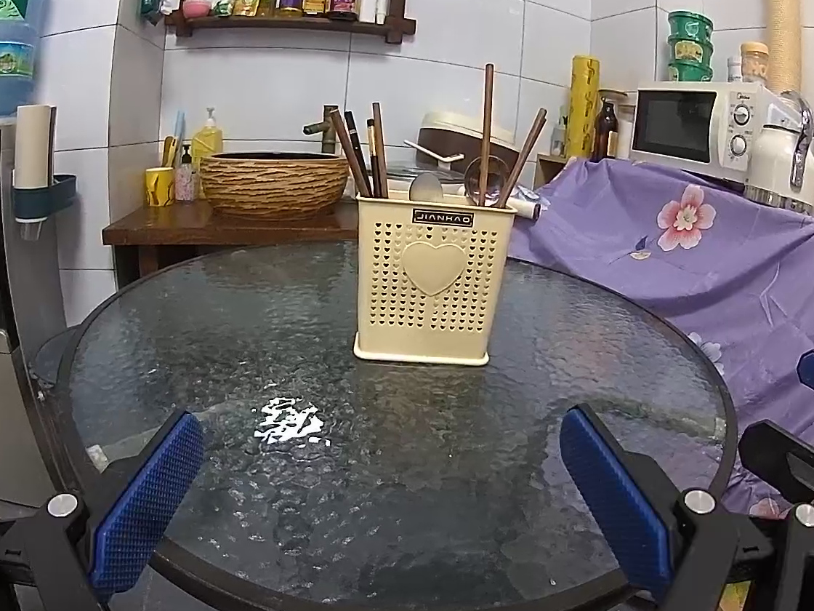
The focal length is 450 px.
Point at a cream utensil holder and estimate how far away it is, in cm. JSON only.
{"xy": [429, 260], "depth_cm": 39.7}
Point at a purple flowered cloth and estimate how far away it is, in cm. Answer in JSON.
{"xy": [761, 286], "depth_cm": 59.7}
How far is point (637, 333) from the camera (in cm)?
53.4
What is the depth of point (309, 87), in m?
1.30
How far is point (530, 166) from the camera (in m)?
1.51
